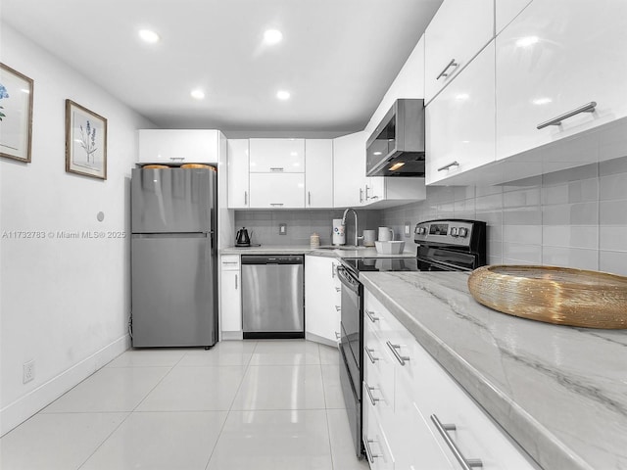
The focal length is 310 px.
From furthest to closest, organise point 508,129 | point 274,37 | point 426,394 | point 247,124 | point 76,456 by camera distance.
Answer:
1. point 247,124
2. point 274,37
3. point 76,456
4. point 508,129
5. point 426,394

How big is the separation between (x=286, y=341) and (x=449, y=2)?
113 inches

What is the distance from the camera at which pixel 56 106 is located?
2.13 m

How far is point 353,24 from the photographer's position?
5.90ft

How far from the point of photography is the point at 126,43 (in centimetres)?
199

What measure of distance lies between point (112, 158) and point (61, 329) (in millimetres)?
1465

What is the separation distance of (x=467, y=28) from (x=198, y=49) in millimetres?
1705

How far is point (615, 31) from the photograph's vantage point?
1.98 ft

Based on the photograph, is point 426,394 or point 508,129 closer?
point 426,394

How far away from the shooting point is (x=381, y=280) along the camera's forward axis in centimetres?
130

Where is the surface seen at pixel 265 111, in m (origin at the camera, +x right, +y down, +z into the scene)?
(-0.49, -1.26, 3.11)

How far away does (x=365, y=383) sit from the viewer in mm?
1429

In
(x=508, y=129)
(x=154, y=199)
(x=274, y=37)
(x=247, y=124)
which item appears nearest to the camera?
(x=508, y=129)

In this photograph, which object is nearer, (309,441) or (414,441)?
(414,441)

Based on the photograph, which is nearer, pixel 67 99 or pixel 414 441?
pixel 414 441

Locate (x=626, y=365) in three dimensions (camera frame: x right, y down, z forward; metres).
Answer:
(0.50, 0.21, 0.49)

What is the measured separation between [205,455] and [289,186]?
256cm

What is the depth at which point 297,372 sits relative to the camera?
2402mm

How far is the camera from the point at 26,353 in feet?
6.17

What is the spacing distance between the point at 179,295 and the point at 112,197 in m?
1.07

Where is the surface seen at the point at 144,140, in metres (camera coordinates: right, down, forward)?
(-1.70, -0.95, 3.08)

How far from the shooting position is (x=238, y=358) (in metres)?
2.69

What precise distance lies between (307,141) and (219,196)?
1.15m
